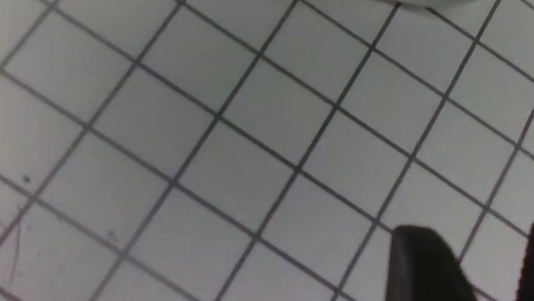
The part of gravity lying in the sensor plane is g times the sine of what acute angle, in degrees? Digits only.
17

